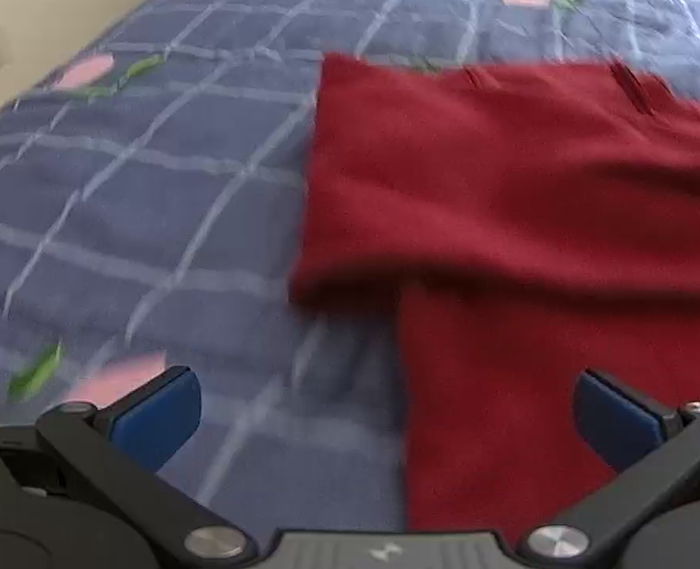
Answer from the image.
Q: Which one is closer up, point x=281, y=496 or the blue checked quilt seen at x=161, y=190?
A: Point x=281, y=496.
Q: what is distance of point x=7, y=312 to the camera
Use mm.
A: About 211 mm.
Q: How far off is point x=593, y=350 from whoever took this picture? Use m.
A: About 0.182 m.
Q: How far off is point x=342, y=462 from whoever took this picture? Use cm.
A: About 16.7 cm.
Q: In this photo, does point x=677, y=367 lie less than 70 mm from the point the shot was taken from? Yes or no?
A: No.
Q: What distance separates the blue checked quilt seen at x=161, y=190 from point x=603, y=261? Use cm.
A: About 19.2 cm.
